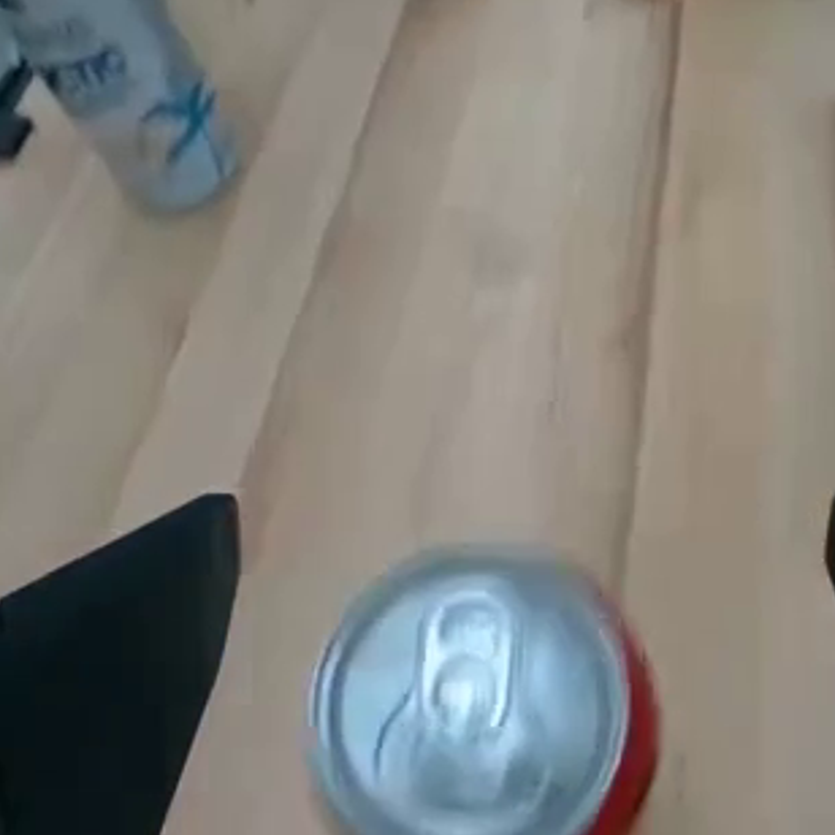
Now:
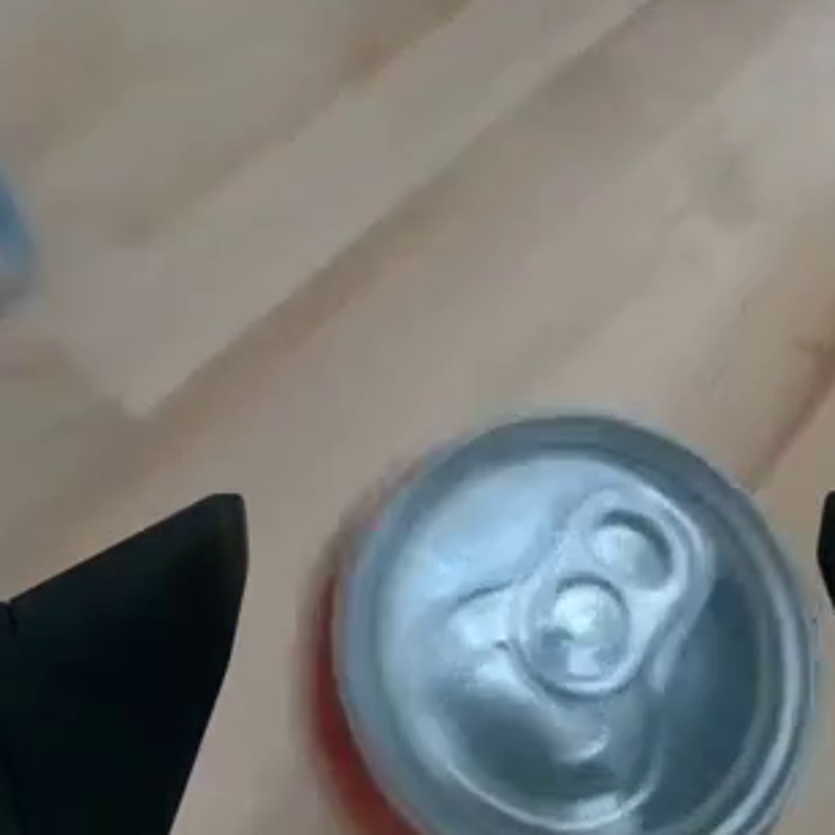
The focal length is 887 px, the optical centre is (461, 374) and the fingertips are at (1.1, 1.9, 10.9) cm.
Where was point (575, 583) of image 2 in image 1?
[450, 667]
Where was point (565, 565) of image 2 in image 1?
[440, 660]
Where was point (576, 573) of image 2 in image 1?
[451, 657]
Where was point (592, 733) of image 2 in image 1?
[498, 757]
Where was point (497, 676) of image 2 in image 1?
[426, 747]
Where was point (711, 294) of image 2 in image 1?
[522, 337]
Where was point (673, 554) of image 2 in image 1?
[502, 616]
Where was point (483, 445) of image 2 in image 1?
[376, 598]
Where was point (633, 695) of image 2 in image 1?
[512, 719]
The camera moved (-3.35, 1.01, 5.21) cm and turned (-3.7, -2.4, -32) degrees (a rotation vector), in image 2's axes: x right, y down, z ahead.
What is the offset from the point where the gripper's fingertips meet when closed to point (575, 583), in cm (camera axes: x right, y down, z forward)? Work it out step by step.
In image 1: (450, 667)
Lens distortion: small
Without the rotation = (450, 667) rotated by (3.7, 2.4, 32) degrees = (350, 568)
Parallax in x = 350 - 575 = -225 px
Pixels from centre = 350 - 461 = -111 px
Depth = (focal length × move right - pixels from centre × move ahead) / parallax = (887 × (-3.35) - (-111) × 5.21) / (-225) = (-2971.45 - (-578.31)) / (-225) = -2393.14 / (-225) = 10.6 cm
Right of the camera = (x - centre x) × depth / focal length = (575 - 461) × 10.6 / 887 = 1.4 cm
Down from the camera = (y - centre y) × depth / focal length = (583 - 374) × 10.6 / 887 = 2.5 cm
From the fingertips = (right, down, depth) - fingertips = (1.4, 2.5, 10.6) - (1.1, 1.9, 10.9) = (0.3, 0.6, -0.3) cm
Between the fingers? yes
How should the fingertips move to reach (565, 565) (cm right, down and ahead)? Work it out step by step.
In image 1: (440, 660)
Lens distortion: small
Without the rotation = (440, 660) rotated by (3.7, 2.4, 32) degrees = (345, 557)
Parallax in x = 345 - 565 = -220 px
Pixels from centre = 345 - 461 = -116 px
Depth = (focal length × move right - pixels from centre × move ahead) / parallax = (887 × (-3.35) - (-116) × 5.21) / (-220) = (-2971.45 - (-604.36)) / (-220) = -2367.09 / (-220) = 10.8 cm
Right of the camera = (x - centre x) × depth / focal length = (565 - 461) × 10.8 / 887 = 1.3 cm
Down from the camera = (y - centre y) × depth / focal length = (565 - 374) × 10.8 / 887 = 2.3 cm
From the fingertips = (right, down, depth) - fingertips = (1.3, 2.3, 10.8) - (1.1, 1.9, 10.9) = (0.2, 0.4, -0.1) cm
Between the fingers? yes
